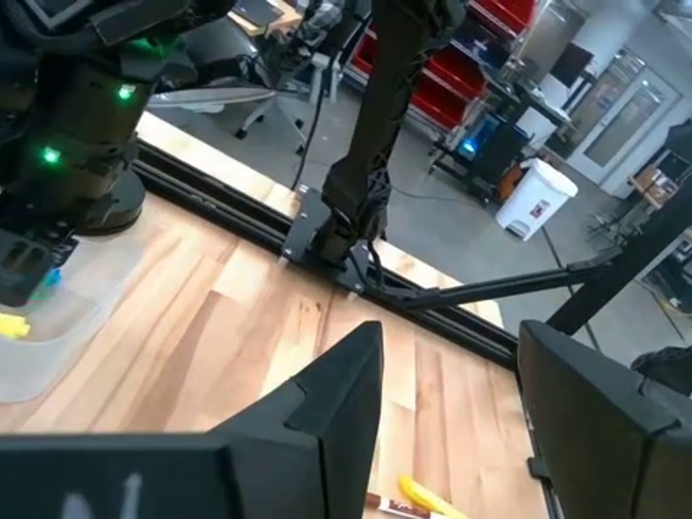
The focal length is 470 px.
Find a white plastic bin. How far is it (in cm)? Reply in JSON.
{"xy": [544, 192], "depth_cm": 395.4}
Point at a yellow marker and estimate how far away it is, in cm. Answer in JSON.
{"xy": [9, 325], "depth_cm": 36.3}
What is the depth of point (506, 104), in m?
4.04
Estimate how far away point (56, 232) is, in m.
0.30
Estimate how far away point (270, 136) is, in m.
2.92
